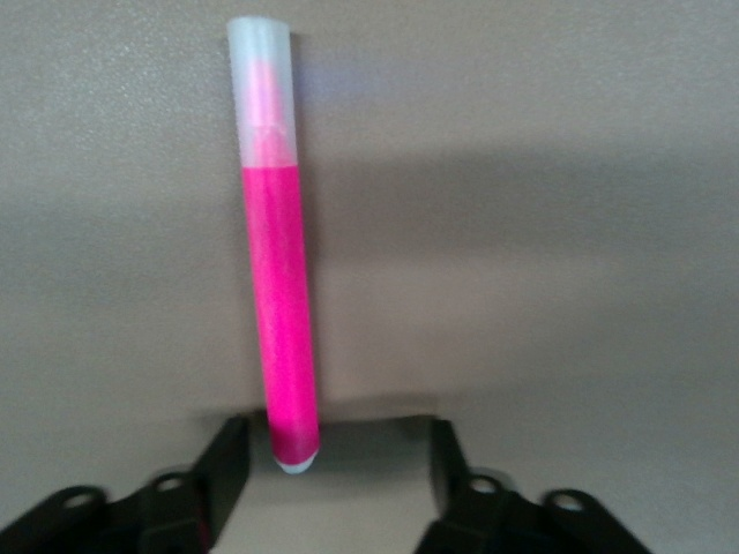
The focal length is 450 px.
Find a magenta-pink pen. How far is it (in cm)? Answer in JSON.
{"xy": [258, 39], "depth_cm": 10.7}
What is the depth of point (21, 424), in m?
0.148
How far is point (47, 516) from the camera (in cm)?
10.0
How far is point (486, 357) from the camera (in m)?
0.143
